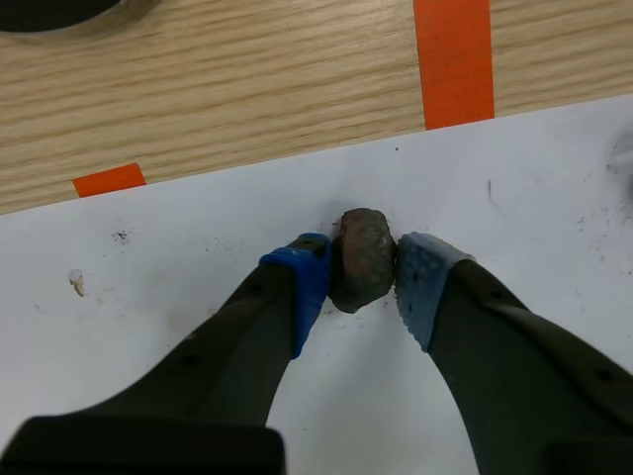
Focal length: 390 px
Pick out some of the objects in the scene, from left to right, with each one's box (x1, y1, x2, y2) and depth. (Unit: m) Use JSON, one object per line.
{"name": "white paper sheet", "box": [0, 96, 633, 475], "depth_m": 0.120}
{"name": "orange tape strip", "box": [72, 163, 146, 197], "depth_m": 0.109}
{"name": "orange tape strip", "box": [413, 0, 495, 130], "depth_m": 0.105}

